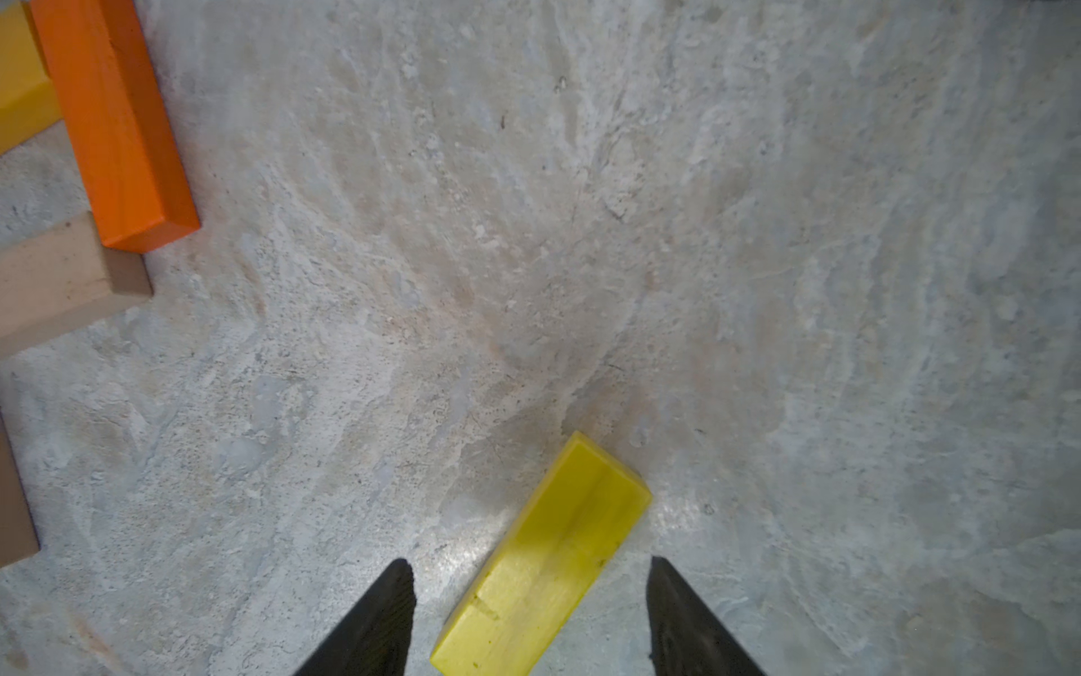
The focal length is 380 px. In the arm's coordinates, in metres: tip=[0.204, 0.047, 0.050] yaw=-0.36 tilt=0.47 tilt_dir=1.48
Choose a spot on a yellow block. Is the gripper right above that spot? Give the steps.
Yellow block: pixel (591, 498)
Going straight down, the gripper lands at: (538, 523)
Gap right in the picture ~ 0.017 m
Gap up in the picture ~ 0.009 m
Picture right, in the arm's axes = (cos(yaw), sin(yaw)) = (cos(-0.36), sin(-0.36)) = (0.936, -0.352)
Picture up, in the arm's axes = (-sin(yaw), cos(yaw)) = (0.352, 0.936)
Move = gap right * picture right + gap up * picture up = 0.017 * (0.936, -0.352) + 0.009 * (0.352, 0.936) = (0.019, 0.002) m
Goal = tip + move = (0.204, 0.047) + (0.019, 0.002) = (0.223, 0.049) m
Length of the move = sqrt(0.019**2 + 0.002**2) = 0.019 m
Lined up (within 0.02 m)? 0.019 < 0.02, so yes
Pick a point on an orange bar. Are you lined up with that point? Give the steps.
Orange bar: pixel (92, 34)
Going straight down, the gripper lands at: (538, 523)
Gap right in the picture ~ -0.162 m
Gap up in the picture ~ 0.157 m
Picture right, in the arm's axes = (cos(yaw), sin(yaw)) = (cos(-0.36), sin(-0.36)) = (0.936, -0.352)
Picture up, in the arm's axes = (-sin(yaw), cos(yaw)) = (0.352, 0.936)
Move = gap right * picture right + gap up * picture up = -0.162 * (0.936, -0.352) + 0.157 * (0.352, 0.936) = (-0.096, 0.204) m
Goal = tip + move = (0.204, 0.047) + (-0.096, 0.204) = (0.108, 0.251) m
Length of the move = sqrt((-0.096)**2 + 0.204**2) = 0.225 m
Lined up (within 0.02 m)? 0.225 >= 0.02, so no
